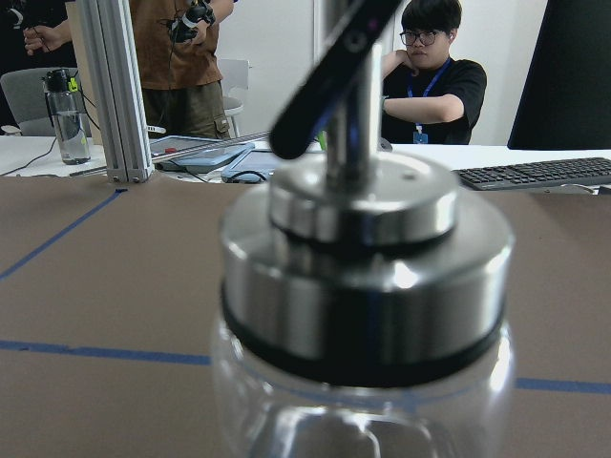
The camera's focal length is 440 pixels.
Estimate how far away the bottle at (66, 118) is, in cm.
107.5
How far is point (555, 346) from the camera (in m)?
0.35
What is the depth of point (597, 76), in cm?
68.9
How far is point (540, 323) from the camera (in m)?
0.37
